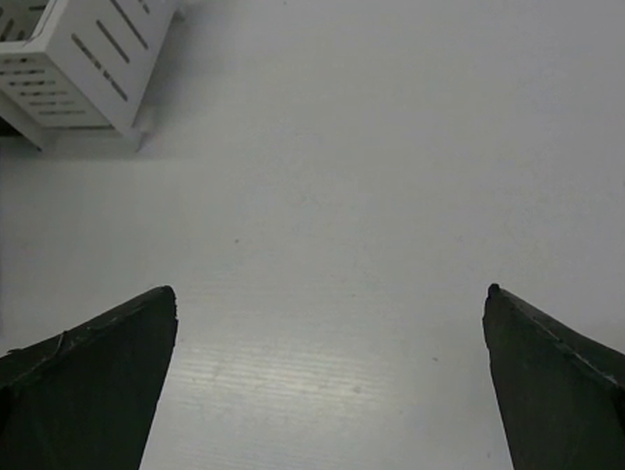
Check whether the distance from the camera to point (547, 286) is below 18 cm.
no
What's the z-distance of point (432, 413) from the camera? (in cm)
35.5 cm
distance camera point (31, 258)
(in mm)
499 mm
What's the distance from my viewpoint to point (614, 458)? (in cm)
7.3 cm
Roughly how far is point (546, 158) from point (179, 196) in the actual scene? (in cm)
30.6 cm
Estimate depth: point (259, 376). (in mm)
397 mm
